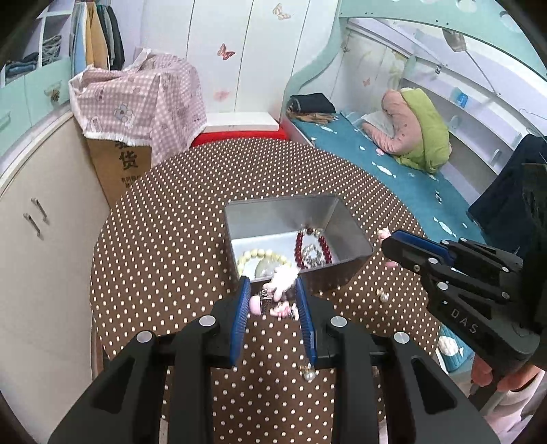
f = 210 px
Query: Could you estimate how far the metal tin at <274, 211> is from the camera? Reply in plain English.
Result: Seen from the camera, the metal tin at <274, 211> lies at a depth of 0.252 m.
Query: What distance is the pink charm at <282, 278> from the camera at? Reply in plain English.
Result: Relative to the camera, the pink charm at <282, 278> sits at a depth of 0.125 m.
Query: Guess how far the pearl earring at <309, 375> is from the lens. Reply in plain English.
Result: The z-distance from the camera to the pearl earring at <309, 375> is 0.170 m.
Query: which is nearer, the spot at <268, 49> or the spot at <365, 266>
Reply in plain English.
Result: Of the spot at <268, 49> and the spot at <365, 266>, the shallower in depth is the spot at <365, 266>.
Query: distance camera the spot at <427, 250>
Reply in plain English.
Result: Measured from the camera, the spot at <427, 250> is 0.133 m away.
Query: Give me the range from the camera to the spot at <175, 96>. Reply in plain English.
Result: The spot at <175, 96> lies at roughly 0.783 m from the camera.
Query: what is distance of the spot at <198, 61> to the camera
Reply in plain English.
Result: The spot at <198, 61> is at a depth of 1.078 m.
